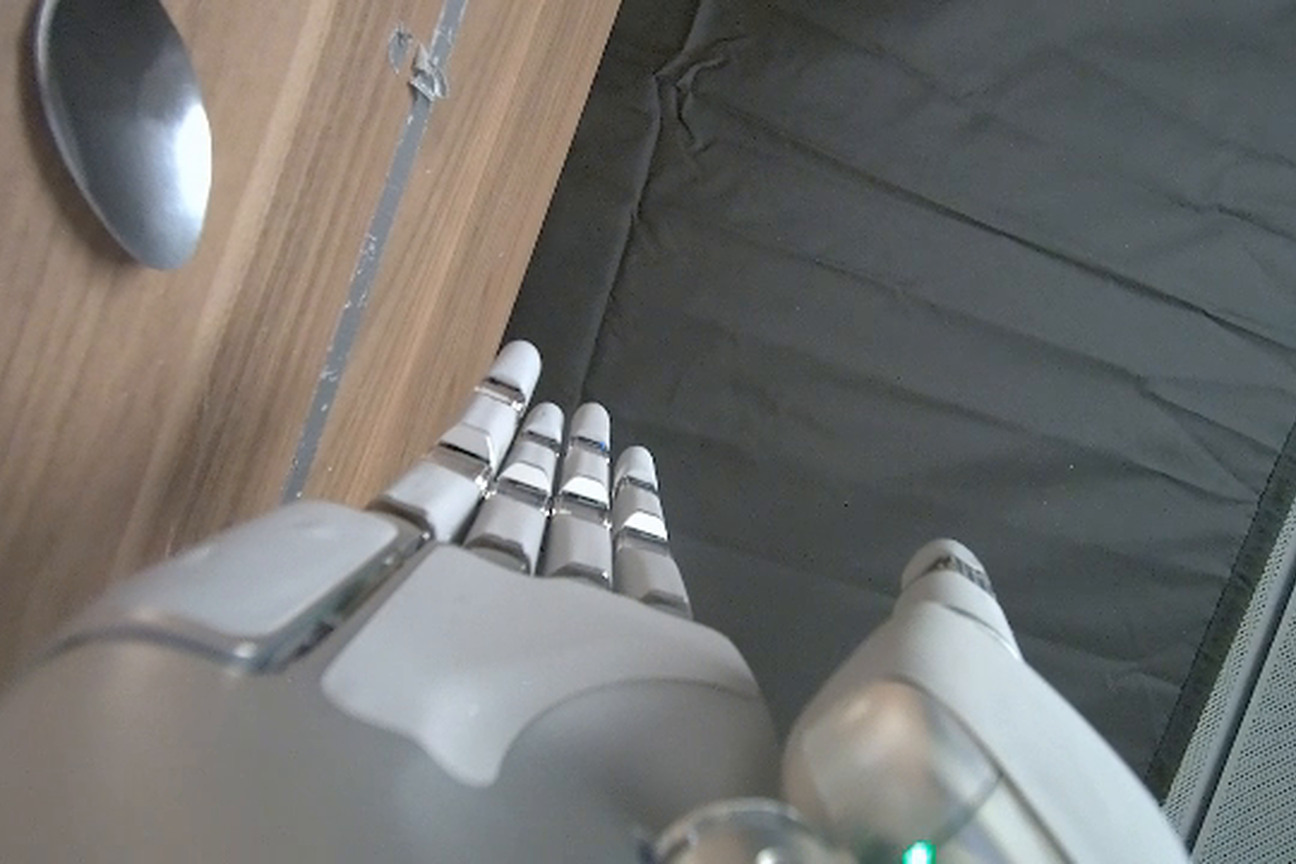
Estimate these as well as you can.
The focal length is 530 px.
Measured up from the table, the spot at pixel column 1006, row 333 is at forty-seven centimetres.
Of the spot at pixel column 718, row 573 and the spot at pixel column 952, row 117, the spot at pixel column 952, row 117 is higher.
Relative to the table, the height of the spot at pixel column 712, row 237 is fifteen centimetres.
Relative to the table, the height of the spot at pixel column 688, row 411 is nineteen centimetres.
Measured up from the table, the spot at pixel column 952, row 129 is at thirty-four centimetres.
